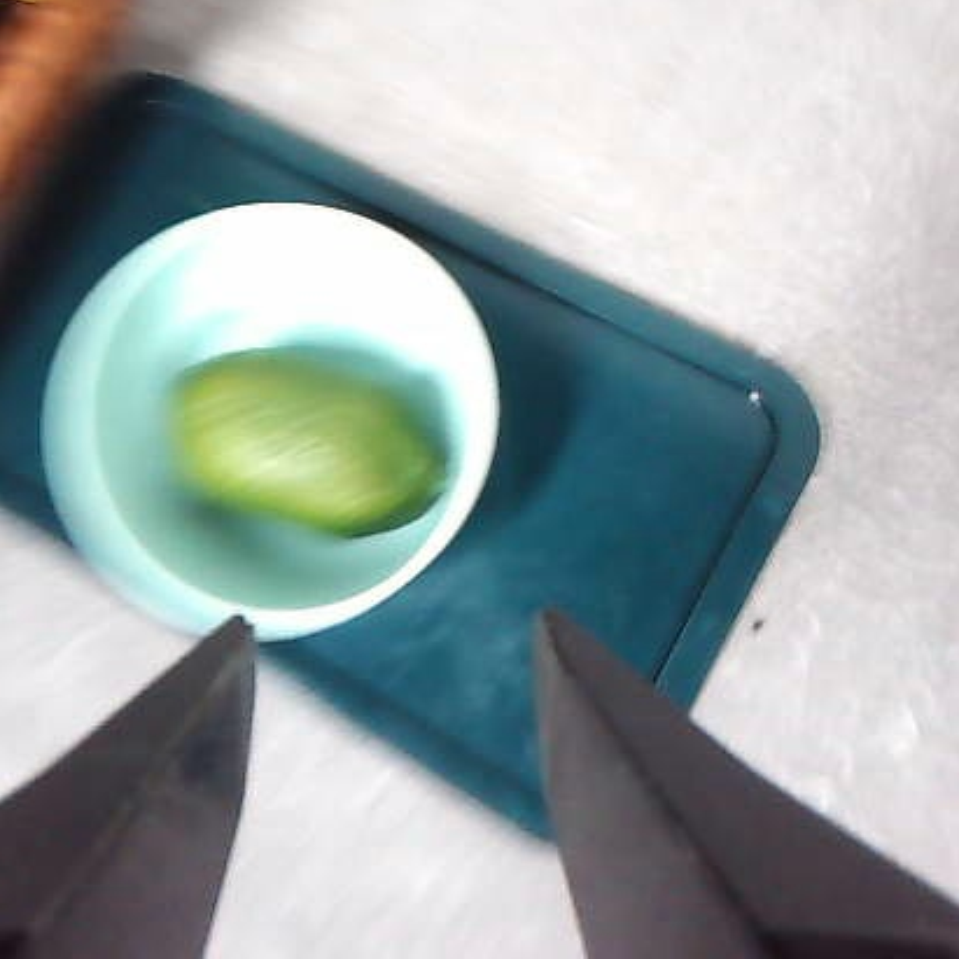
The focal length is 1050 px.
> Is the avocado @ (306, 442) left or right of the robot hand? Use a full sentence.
To bring the tool in line with the avocado @ (306, 442), nudge it left.
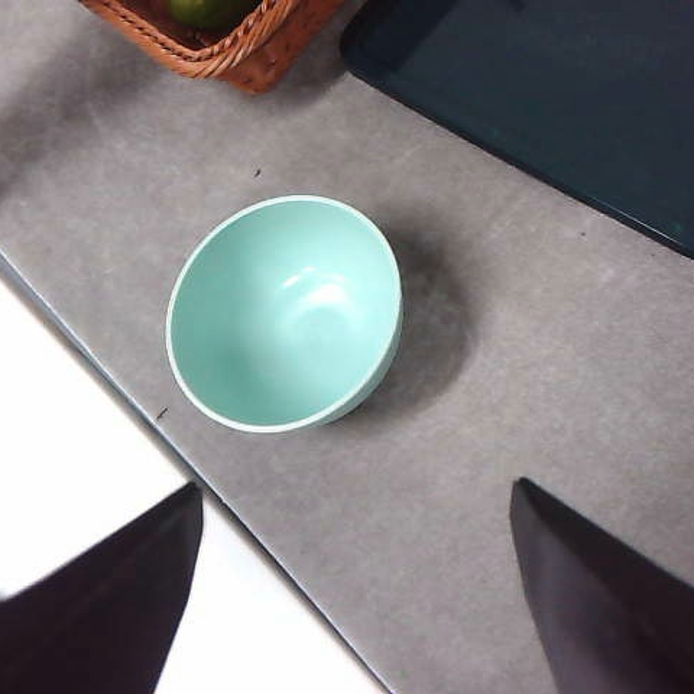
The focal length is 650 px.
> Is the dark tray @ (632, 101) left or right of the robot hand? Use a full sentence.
To bring the tool in line with the dark tray @ (632, 101), nudge it right.
